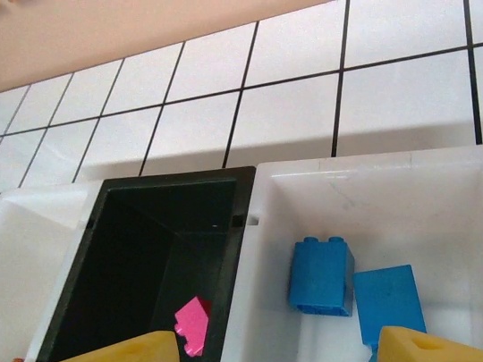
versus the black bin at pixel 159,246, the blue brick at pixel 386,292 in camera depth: closer
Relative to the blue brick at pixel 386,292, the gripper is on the left.
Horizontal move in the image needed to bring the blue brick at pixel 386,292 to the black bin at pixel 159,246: left.
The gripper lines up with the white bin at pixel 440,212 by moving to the right.
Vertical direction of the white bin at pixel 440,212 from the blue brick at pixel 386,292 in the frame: up
